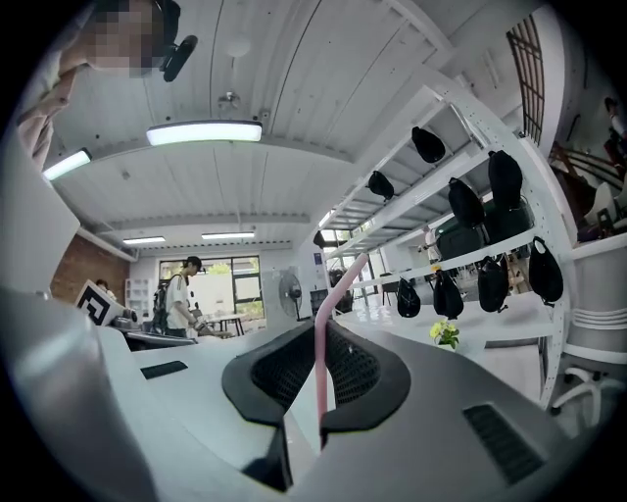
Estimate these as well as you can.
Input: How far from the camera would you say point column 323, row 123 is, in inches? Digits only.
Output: 59.7
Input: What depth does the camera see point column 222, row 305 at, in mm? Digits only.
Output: 3965
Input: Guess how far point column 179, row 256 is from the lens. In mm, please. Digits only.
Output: 3825
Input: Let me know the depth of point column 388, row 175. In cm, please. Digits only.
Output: 116.1
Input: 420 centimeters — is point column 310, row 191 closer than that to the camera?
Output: yes
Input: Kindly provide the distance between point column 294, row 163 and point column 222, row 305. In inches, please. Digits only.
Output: 174.5
